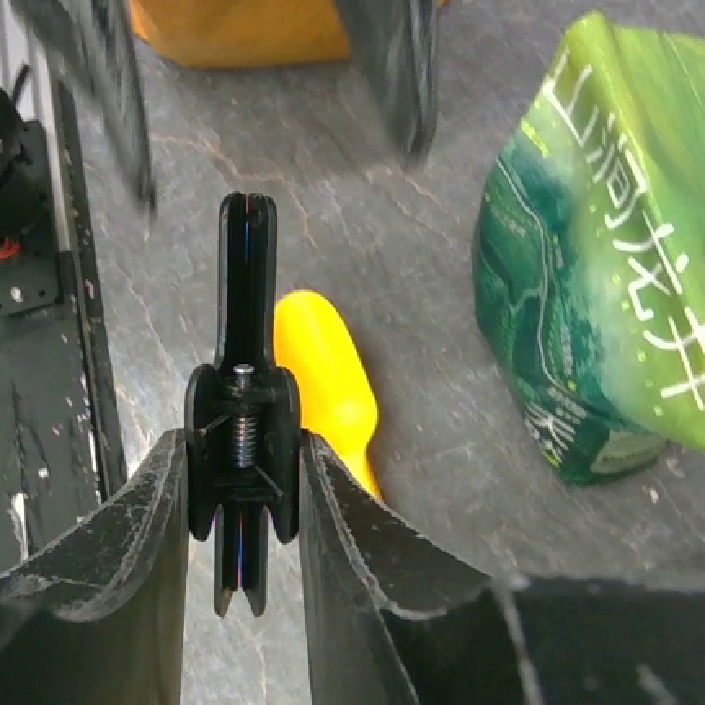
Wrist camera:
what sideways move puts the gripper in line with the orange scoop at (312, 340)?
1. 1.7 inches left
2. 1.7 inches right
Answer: 2
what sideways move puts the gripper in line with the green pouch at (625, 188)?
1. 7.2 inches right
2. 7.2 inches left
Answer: 1
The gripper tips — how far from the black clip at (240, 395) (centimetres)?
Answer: 1.3 centimetres.
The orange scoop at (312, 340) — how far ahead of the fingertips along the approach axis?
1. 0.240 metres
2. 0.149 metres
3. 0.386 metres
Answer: 1
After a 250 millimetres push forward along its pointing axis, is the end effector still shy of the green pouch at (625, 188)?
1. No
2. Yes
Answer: 1
